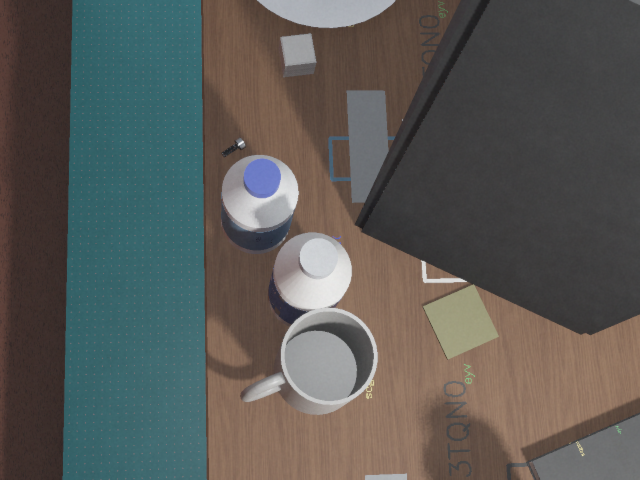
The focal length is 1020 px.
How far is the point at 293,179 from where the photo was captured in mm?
866

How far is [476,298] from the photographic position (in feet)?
3.141

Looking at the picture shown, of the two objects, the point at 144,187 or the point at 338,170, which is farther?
the point at 144,187

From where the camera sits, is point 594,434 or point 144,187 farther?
point 144,187

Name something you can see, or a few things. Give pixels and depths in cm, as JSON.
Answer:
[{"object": "cube", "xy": [297, 55], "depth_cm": 96.9}, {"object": "bottle", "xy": [308, 276], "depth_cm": 80.1}]

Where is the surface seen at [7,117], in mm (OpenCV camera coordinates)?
(-400, -157, 1310)

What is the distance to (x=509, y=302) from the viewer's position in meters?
0.963

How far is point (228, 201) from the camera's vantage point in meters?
0.855

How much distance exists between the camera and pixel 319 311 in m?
0.834

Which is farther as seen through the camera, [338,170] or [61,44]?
[61,44]

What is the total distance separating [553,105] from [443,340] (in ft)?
1.313

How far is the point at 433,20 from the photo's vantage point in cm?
102.6

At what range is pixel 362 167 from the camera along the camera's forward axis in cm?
98.1

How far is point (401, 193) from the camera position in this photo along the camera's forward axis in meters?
0.822

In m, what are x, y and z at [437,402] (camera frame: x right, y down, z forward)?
(0.107, 0.148, 0.933)

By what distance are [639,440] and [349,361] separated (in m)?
0.271

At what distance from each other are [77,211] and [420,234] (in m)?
1.100

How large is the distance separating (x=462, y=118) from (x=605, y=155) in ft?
0.303
